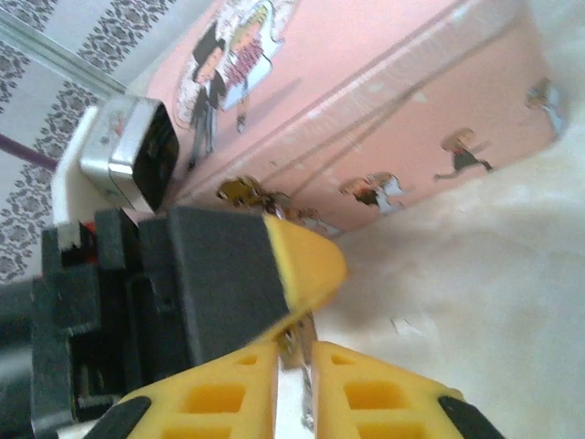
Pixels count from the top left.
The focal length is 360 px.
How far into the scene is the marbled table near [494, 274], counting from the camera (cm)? Relative to the camera, the marbled table near [494, 274] sits at a depth of 14.6 cm.
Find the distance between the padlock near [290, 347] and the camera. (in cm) From where the picture was taken, the padlock near [290, 347] is about 14.0 cm away.
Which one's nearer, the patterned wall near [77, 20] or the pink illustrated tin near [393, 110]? The nearer to the camera, of the patterned wall near [77, 20] and the pink illustrated tin near [393, 110], is the pink illustrated tin.
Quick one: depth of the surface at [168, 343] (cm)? The surface at [168, 343] has a depth from the camera of 11.7 cm.
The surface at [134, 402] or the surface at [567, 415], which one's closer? Between the surface at [567, 415] and the surface at [134, 402], the one that comes first in depth is the surface at [134, 402].
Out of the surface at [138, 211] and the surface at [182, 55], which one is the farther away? From the camera's viewpoint, the farther of the surface at [138, 211] and the surface at [182, 55] is the surface at [182, 55].
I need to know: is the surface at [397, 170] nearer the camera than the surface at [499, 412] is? Nope.
